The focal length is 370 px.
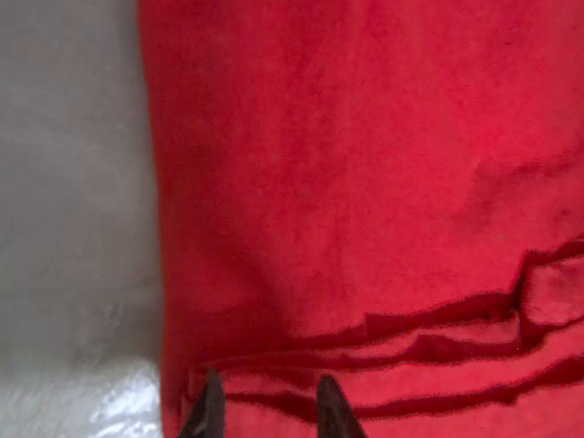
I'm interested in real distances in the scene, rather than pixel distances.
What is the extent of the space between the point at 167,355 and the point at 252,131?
63 millimetres

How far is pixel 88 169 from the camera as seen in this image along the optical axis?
0.299ft

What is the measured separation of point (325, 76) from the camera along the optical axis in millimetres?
101

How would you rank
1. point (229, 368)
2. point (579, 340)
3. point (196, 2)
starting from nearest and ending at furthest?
1. point (196, 2)
2. point (229, 368)
3. point (579, 340)

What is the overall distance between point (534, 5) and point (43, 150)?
0.512 ft

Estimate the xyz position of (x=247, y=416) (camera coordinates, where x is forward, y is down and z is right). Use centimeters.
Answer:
(11.5, 5.5, -1.4)

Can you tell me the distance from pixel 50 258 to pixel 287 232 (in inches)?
2.44

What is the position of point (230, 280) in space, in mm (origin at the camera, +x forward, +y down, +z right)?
(107, 16, -18)

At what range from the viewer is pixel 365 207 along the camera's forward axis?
0.115 m

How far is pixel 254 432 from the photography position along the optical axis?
0.379 feet

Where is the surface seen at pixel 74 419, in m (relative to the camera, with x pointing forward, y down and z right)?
(0.100, 0.050, -0.059)

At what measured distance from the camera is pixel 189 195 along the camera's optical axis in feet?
0.325

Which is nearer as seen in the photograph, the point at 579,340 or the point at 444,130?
the point at 444,130

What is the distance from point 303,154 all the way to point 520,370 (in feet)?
0.377

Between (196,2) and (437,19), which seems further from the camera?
(437,19)

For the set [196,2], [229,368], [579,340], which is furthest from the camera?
[579,340]

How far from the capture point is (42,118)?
0.280ft

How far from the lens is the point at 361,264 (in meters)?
0.118

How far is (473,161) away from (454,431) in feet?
0.293

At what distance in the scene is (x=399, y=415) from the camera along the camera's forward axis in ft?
0.437

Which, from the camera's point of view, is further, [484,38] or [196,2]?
[484,38]

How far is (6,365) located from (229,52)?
0.093 meters

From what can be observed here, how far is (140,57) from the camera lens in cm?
9.0
